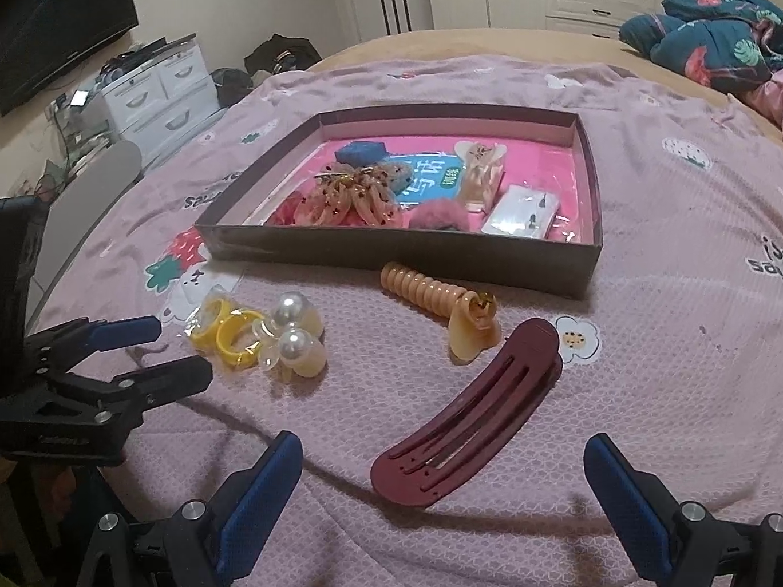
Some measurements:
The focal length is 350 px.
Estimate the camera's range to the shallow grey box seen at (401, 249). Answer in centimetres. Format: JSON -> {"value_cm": 19.8}
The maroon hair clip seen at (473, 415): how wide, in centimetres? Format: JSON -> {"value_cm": 3.2}
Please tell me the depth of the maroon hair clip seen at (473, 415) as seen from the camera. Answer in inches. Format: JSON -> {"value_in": 6.1}
